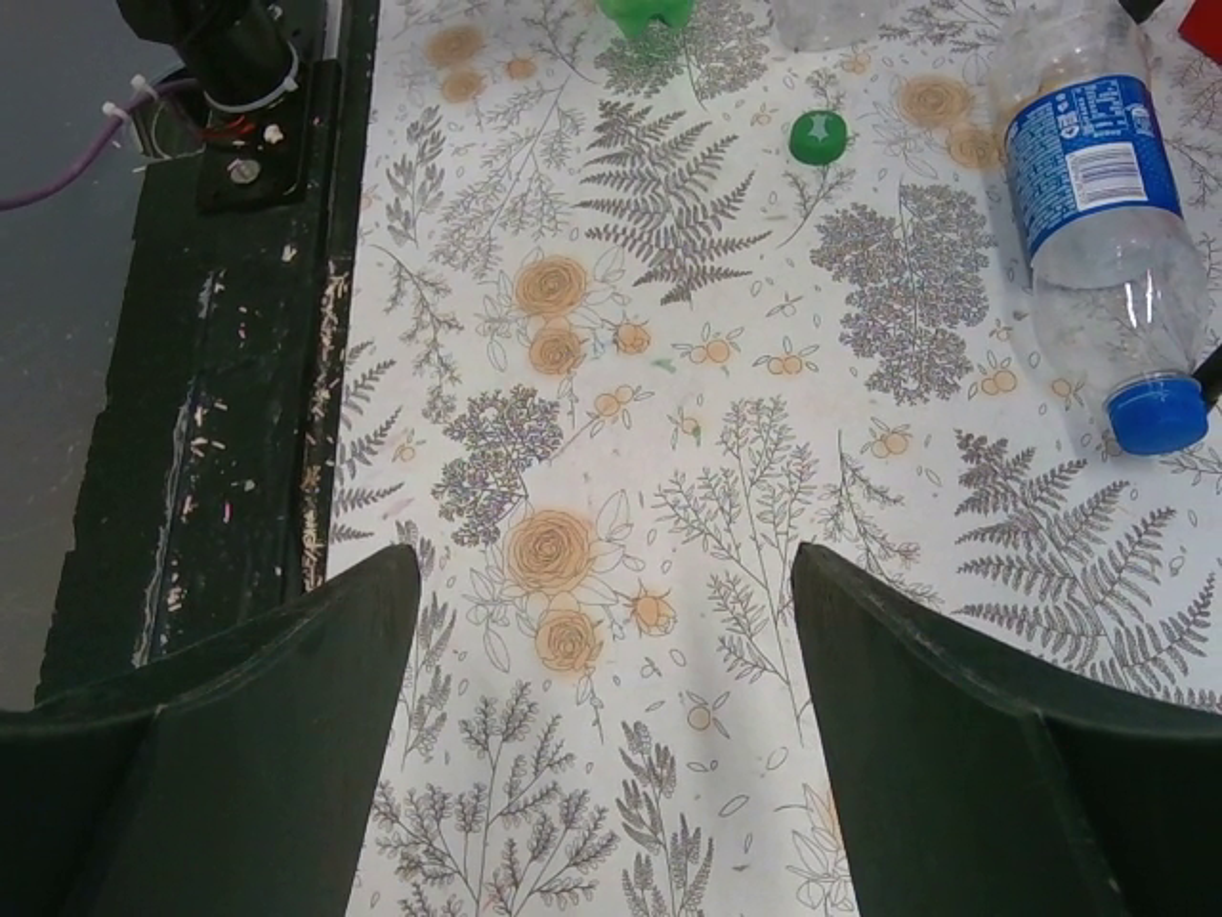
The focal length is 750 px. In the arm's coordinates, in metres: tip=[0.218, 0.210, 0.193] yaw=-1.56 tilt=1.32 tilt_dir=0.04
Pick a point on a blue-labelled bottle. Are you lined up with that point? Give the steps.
Blue-labelled bottle: at (1121, 306)
Spot straight below the gripper: (662, 698)
Error right in the image ≈ 0.191 m
Error up in the image ≈ 0.139 m
Image right, in the arm's axes = (cos(yaw), sin(yaw)) = (cos(-1.56), sin(-1.56)) = (0.011, -1.000)
Image up, in the arm's axes = (-sin(yaw), cos(yaw)) = (1.000, 0.011)
Move = error right × image right + error up × image up = 0.191 × (0.011, -1.000) + 0.139 × (1.000, 0.011) = (0.141, -0.189) m
Target = tip + move = (0.218, 0.210) + (0.141, -0.189) = (0.359, 0.021) m
Distance to move = √(0.141² + (-0.189)²) = 0.236 m
Lined up (within 0.02 m)? 0.236 ≥ 0.02, so no
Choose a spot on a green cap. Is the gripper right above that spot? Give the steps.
Green cap: at (821, 132)
Spot straight below the gripper: (662, 698)
Error right in the image ≈ 0.095 m
Error up in the image ≈ 0.288 m
Image right, in the arm's axes = (cos(yaw), sin(yaw)) = (cos(-1.56), sin(-1.56)) = (0.011, -1.000)
Image up, in the arm's axes = (-sin(yaw), cos(yaw)) = (1.000, 0.011)
Move = error right × image right + error up × image up = 0.095 × (0.011, -1.000) + 0.288 × (1.000, 0.011) = (0.289, -0.092) m
Target = tip + move = (0.218, 0.210) + (0.289, -0.092) = (0.507, 0.118) m
Distance to move = √(0.289² + (-0.092)²) = 0.303 m
Lined up (within 0.02 m)? 0.303 ≥ 0.02, so no
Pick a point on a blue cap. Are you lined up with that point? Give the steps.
Blue cap: at (1159, 415)
Spot straight below the gripper: (662, 698)
Error right in the image ≈ 0.194 m
Error up in the image ≈ 0.093 m
Image right, in the arm's axes = (cos(yaw), sin(yaw)) = (cos(-1.56), sin(-1.56)) = (0.011, -1.000)
Image up, in the arm's axes = (-sin(yaw), cos(yaw)) = (1.000, 0.011)
Move = error right × image right + error up × image up = 0.194 × (0.011, -1.000) + 0.093 × (1.000, 0.011) = (0.095, -0.193) m
Target = tip + move = (0.218, 0.210) + (0.095, -0.193) = (0.313, 0.017) m
Distance to move = √(0.095² + (-0.193)²) = 0.215 m
Lined up (within 0.02 m)? 0.215 ≥ 0.02, so no
